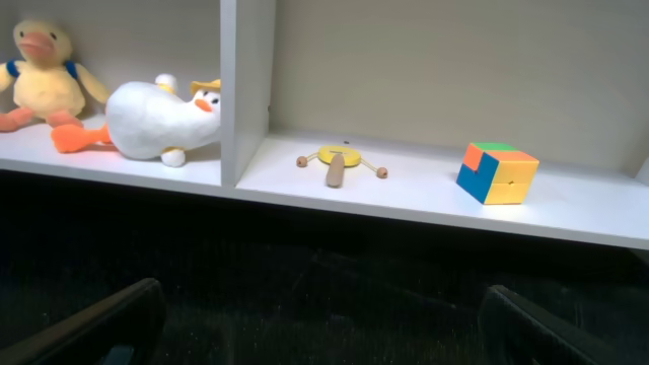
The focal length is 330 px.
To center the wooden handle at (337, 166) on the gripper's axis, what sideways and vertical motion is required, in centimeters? right by 1 cm, down by 8 cm
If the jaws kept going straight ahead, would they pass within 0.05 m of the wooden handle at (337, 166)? no
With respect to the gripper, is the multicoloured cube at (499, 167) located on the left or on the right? right
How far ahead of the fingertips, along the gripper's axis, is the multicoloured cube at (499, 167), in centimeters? 22 cm
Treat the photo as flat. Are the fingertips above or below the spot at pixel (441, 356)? above
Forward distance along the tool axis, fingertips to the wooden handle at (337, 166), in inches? 10 in
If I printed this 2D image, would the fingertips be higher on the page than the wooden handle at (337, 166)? no
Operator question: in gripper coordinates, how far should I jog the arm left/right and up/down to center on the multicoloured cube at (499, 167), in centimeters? right by 17 cm, down by 6 cm
